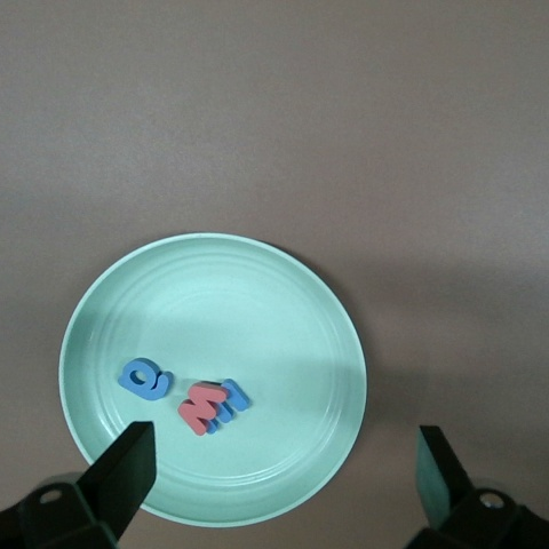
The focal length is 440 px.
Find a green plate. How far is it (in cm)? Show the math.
Location: (288, 297)
Opposite edges: (95, 280), (332, 476)
Size in the image = √((332 - 95)² + (476 - 280)²) = 308 px
True size ≈ 19.8 cm
Distance = focal length · true size / size in the image = 440 · 19.8 / 308 = 28.3 cm
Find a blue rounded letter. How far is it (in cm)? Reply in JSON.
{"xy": [144, 378], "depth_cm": 30.9}
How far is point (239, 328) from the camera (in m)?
0.304
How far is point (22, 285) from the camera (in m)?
0.303
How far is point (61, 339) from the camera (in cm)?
30.8
